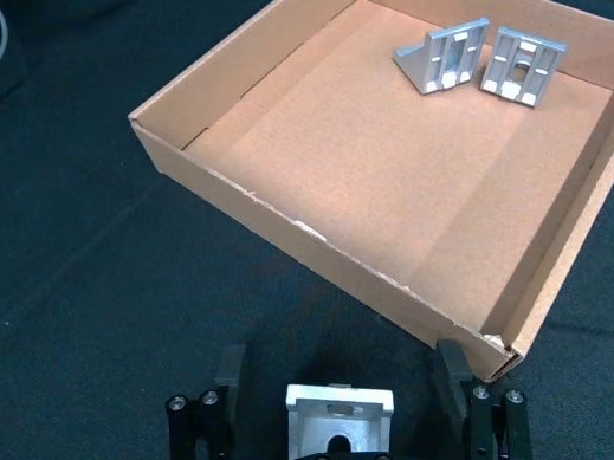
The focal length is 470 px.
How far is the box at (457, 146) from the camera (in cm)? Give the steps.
Actual size: about 19.9 cm
Edge pixels: (234, 32), (594, 217)
Apparent size = sqrt((594 - 234)^2 + (217 - 32)^2) = 405 px
Distance = focal length * actual size / apparent size = 470 * 19.9 / 405 = 23.1 cm
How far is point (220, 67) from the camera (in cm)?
26.0
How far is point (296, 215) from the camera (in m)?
0.237
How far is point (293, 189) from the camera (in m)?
0.246
